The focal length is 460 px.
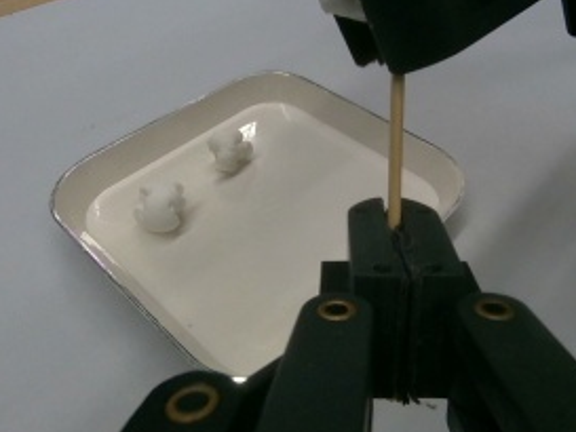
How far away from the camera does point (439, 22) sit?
0.255 ft

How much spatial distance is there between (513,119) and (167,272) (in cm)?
21.6

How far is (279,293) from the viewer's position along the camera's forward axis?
0.194m

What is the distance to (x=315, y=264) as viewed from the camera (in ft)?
0.665

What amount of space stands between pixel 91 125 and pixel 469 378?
26.9cm

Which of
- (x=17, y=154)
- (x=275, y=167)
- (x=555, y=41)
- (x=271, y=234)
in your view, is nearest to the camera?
(x=271, y=234)

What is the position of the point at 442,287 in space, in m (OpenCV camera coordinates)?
(0.026, 0.012, 0.074)

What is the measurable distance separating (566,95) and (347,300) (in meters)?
0.284

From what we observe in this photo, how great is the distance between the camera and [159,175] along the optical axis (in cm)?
24.6

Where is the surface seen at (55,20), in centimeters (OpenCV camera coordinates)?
(-17.7, -15.1, 37.2)

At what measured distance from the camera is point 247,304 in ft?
0.629

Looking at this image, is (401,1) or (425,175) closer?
(401,1)

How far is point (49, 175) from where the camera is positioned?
0.254m

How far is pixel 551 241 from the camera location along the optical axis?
0.669 feet

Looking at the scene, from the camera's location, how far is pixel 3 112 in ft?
0.966

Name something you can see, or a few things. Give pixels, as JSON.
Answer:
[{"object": "thin wooden skewer", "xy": [397, 148]}]

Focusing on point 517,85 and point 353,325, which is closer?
point 353,325

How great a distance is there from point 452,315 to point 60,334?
17.0 cm
